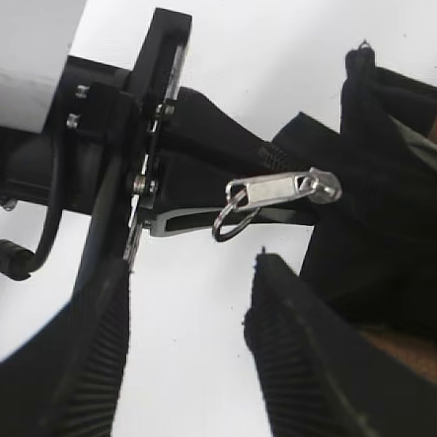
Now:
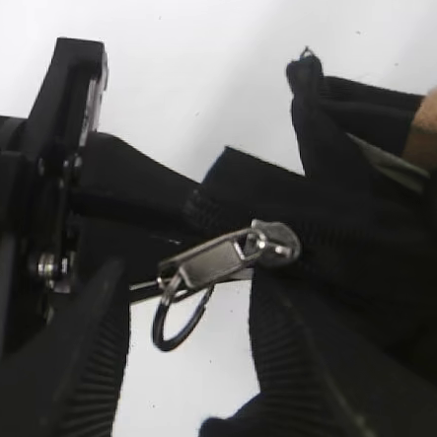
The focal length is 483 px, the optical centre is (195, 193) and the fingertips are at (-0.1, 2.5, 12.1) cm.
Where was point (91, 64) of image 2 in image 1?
[181, 32]
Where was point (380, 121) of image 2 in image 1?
[415, 104]
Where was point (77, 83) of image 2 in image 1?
[167, 47]
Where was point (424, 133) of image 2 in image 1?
out of view
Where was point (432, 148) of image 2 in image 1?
out of view
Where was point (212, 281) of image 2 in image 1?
[270, 206]
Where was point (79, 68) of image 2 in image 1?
[171, 34]
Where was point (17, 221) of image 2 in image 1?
[123, 147]
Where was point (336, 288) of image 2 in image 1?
[362, 224]
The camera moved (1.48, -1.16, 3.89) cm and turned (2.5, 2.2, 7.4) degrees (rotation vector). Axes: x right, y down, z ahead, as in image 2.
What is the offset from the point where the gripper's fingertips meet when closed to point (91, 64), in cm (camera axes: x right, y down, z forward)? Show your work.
In image 1: (181, 32)
Lens distortion: small
Without the rotation = (181, 32) rotated by (-2.5, -2.2, -7.4) degrees = (144, 59)
Shift in x = 144 − 91 = 53 px
Pixels from centre = 144 − 195 = -51 px
Depth = (focal length × move right − pixels from centre × move ahead) / shift = (483 × 1.48 − (-51) × 3.89) / 53 = (714.84 − (-198.39)) / 53 = 913.23 / 53 = 17.2 cm
Right of the camera = (x − centre x) × depth / focal length = (91 − 195) × 17.2 / 483 = -3.7 cm
Down from the camera = (y − centre y) × depth / focal length = (64 − 193) × 17.2 / 483 = -4.6 cm
Offset = (right, down, depth) − fingertips = (-3.7, -4.6, 17.2) − (-0.1, 2.5, 12.1) = (-3.6, -7.1, 5.1) cm
Between the fingers? no
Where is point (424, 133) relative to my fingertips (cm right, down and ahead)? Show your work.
In image 1: out of view, so can't triangulate
Depth ≈ 10.9 cm
Right of the camera = (x − centre x) × depth / focal length = (424 − 195) × 10.9 / 483 = 5.2 cm
Down from the camera = (y − centre y) × depth / focal length = (133 − 193) × 10.9 / 483 = -1.4 cm
Offset = (right, down, depth) − fingertips = (5.2, -1.4, 10.9) − (-0.1, 2.5, 12.1) = (5.3, -3.9, -1.2) cm
Between the fingers? no
